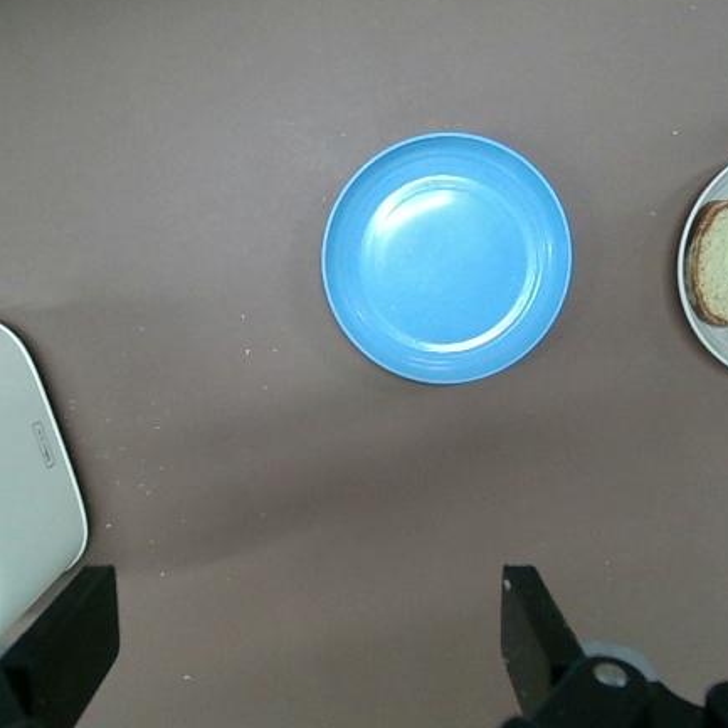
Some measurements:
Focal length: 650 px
How much is the width of the blue plate near (446, 258)? (in centimeters) 19.9
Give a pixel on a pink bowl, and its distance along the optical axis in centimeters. Not in the image
